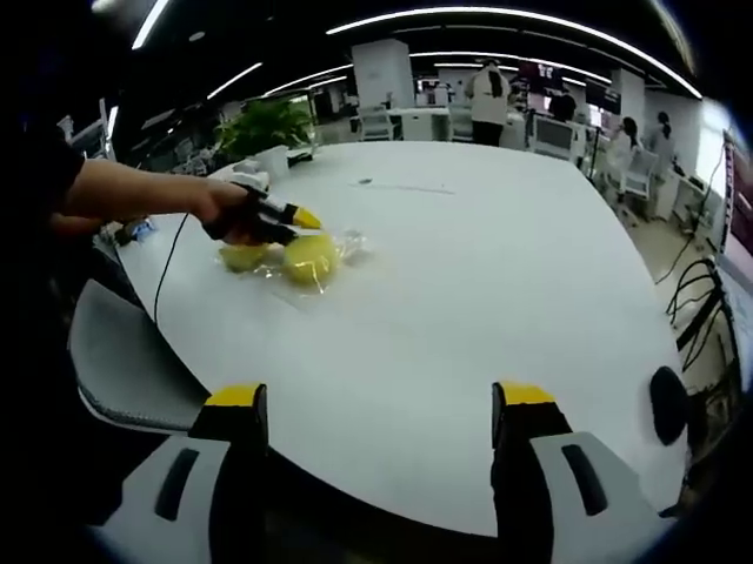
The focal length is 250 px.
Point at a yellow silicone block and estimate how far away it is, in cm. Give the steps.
Location: (312, 259)
Endpoints: (285, 262), (338, 258)
Apparent size = √((338 - 285)² + (262 - 258)²) = 53 px
Real size ≈ 7.7 cm
Depth = focal length · real size / apparent size = 250 · 7.7 / 53 = 36.3 cm
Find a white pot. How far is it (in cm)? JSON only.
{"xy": [273, 159], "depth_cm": 77.8}
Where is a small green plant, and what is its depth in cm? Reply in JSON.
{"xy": [267, 123], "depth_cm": 68.3}
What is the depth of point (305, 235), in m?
0.394
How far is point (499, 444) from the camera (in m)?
0.070
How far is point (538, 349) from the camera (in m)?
0.217
